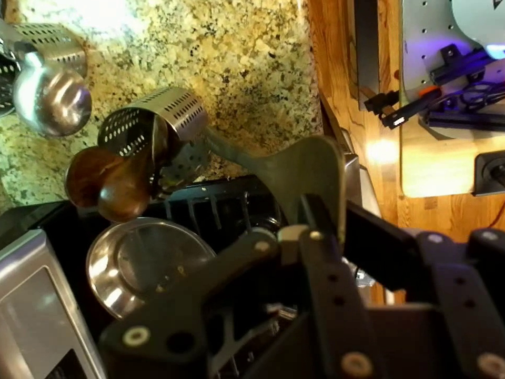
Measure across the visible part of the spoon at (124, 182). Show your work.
Real span ≈ 6.0 cm
Endpoints: (104, 180), (150, 185)
Span in the image = √((150 − 104)² + (185 − 180)²) = 46 px
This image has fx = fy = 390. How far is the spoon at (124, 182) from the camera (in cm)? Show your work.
Depth = focal length × real span ÷ span in the image = 390 × 6.0 ÷ 46 = 50.9 cm
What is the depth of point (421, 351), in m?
0.082
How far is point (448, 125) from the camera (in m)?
0.677
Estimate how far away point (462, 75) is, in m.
0.644
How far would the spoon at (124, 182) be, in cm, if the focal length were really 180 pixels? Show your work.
Depth = focal length × real span ÷ span in the image = 180 × 6.0 ÷ 46 = 23.5 cm
